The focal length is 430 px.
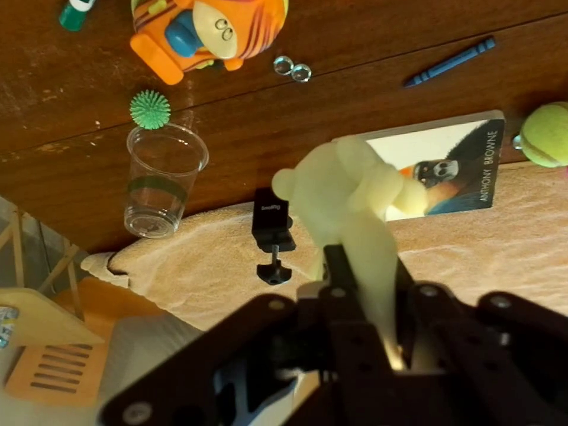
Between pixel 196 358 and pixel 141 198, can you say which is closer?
pixel 196 358

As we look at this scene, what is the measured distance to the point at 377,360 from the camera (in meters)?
0.091

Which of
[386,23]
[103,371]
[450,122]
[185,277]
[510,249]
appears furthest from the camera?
[103,371]

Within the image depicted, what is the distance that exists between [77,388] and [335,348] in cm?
207.3

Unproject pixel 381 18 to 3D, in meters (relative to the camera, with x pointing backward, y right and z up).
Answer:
(-0.365, 0.082, 0.163)

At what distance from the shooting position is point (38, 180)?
0.577 metres

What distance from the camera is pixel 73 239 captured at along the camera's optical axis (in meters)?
0.714

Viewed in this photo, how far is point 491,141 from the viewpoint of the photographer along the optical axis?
0.466 metres

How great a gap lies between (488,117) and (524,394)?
0.418 m

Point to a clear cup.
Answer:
(161, 183)

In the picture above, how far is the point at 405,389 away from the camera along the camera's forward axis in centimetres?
8.9

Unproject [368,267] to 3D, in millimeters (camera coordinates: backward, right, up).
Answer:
(-145, 28, -18)

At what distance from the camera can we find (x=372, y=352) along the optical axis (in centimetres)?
9.3

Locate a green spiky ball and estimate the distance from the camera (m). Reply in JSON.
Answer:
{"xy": [149, 109], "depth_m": 0.428}

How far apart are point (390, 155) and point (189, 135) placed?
22.7cm

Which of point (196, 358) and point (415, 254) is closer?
point (196, 358)

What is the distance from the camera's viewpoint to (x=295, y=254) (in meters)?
0.711

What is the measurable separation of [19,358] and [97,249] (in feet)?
4.444

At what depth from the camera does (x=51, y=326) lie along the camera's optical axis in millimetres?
1398
